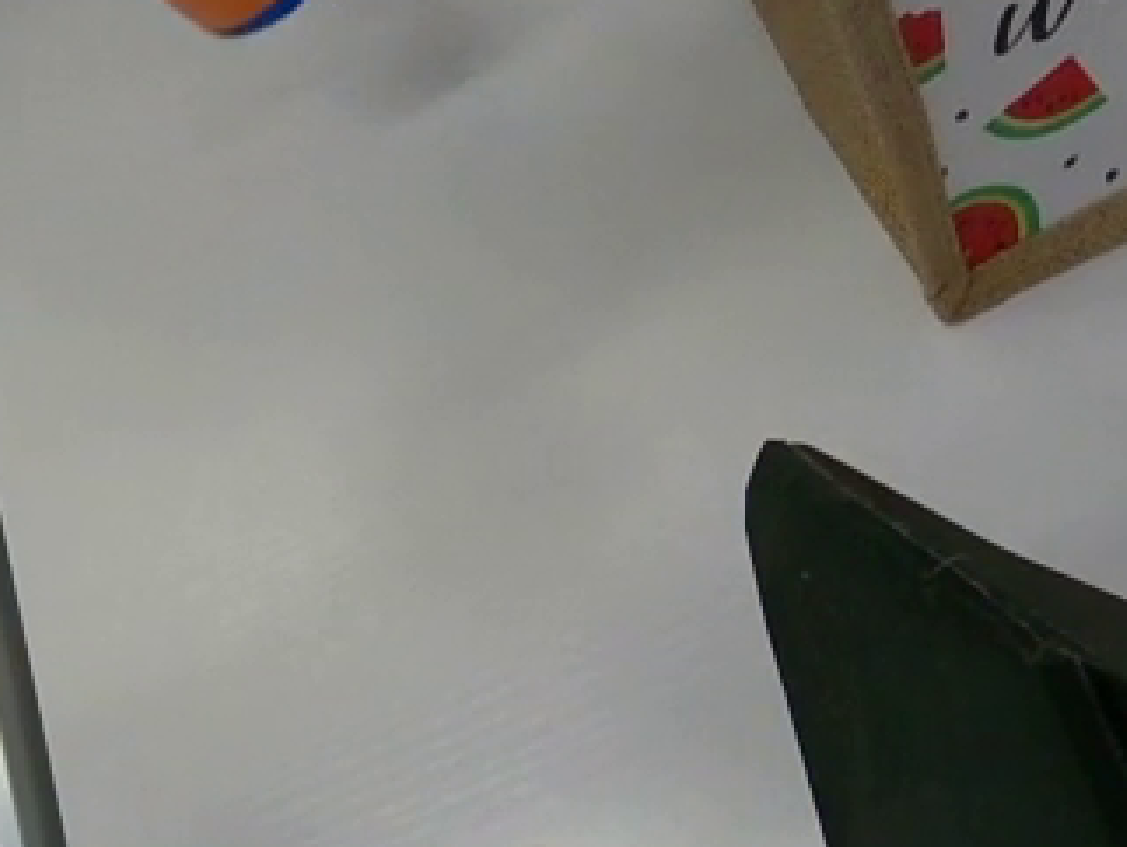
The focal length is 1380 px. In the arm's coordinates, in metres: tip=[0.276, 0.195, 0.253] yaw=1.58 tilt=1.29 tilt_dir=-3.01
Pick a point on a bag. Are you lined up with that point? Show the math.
Bag: at (1065, 12)
Where the gripper would land, going straight down: (723, 701)
Offset right in the picture ~ 0.101 m
Offset up in the picture ~ 0.131 m
Picture right, in the arm's axes = (cos(yaw), sin(yaw)) = (cos(1.58), sin(1.58)) = (-0.009, 1.000)
Picture up, in the arm's axes = (-sin(yaw), cos(yaw)) = (-1.000, -0.009)
Move = offset right * picture right + offset up * picture up = 0.101 * (-0.009, 1.000) + 0.131 * (-1.000, -0.009) = (-0.132, 0.100) m
Target = tip + move = (0.276, 0.195) + (-0.132, 0.100) = (0.144, 0.295) m
Distance to move = sqrt((-0.132)**2 + 0.100**2) = 0.166 m
Lined up (within 0.02 m)? 0.166 >= 0.02, so no
